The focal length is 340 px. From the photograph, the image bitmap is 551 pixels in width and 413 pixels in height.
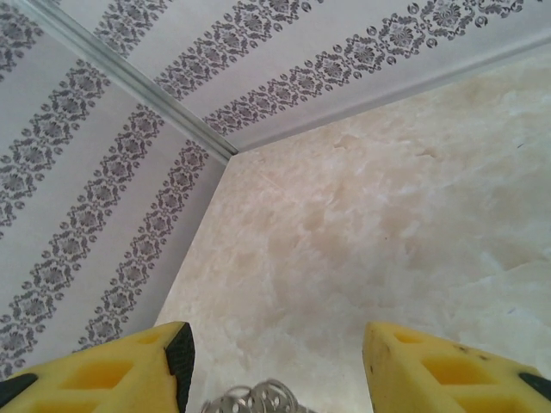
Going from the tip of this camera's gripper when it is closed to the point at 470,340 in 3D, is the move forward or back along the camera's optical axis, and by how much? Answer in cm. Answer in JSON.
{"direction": "forward", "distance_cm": 19.2}

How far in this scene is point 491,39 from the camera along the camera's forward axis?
420 mm

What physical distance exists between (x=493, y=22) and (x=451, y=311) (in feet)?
1.15

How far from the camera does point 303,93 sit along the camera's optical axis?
62.0cm

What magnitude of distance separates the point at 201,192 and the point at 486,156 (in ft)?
2.05

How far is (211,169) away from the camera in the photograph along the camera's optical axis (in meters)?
0.86

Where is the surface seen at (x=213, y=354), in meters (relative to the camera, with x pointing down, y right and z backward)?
(0.219, -0.095, -0.509)

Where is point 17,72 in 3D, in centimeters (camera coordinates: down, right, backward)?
(-24.9, -46.8, -60.7)

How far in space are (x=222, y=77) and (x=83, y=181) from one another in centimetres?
34.3

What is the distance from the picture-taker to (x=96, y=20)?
63.1 centimetres

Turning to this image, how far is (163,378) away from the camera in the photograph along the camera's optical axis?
0.234 feet

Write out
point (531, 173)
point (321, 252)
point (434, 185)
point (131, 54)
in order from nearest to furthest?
point (531, 173), point (434, 185), point (321, 252), point (131, 54)

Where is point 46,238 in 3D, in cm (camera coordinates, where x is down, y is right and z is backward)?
(5.3, -42.3, -62.0)

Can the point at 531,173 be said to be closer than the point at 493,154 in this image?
Yes

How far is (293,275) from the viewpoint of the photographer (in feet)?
1.56

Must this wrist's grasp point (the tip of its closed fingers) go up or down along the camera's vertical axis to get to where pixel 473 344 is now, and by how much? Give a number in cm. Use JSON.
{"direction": "down", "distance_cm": 7.8}

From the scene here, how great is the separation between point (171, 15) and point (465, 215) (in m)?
0.55

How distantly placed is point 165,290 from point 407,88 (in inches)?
24.54

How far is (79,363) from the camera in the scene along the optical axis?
0.07 m

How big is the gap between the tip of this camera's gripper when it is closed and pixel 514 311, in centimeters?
26.9

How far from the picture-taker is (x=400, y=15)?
436mm

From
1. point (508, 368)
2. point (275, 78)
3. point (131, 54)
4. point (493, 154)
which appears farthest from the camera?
point (131, 54)

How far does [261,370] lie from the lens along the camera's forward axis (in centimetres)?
42.8

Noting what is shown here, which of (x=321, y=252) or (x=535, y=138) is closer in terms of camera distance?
(x=535, y=138)

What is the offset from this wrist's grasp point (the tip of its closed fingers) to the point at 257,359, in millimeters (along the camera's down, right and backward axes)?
(160, -24, -349)

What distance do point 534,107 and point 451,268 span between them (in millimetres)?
194

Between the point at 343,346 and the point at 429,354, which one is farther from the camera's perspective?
the point at 343,346
